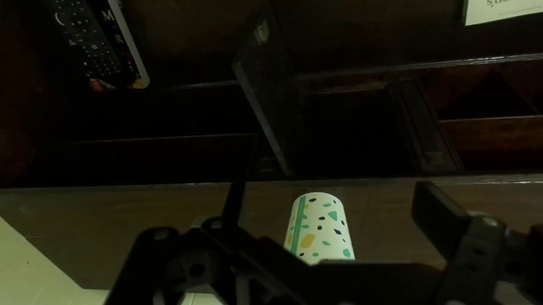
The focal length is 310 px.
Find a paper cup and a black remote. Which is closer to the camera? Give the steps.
Paper cup: pixel (317, 240), depth ≈ 29.5 cm
Black remote: pixel (89, 20), depth ≈ 45.9 cm
Comparison: 29.5 < 45.9
Closer to the camera: paper cup
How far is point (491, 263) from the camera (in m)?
0.086
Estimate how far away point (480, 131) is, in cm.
41.4
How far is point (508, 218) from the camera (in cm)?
34.9
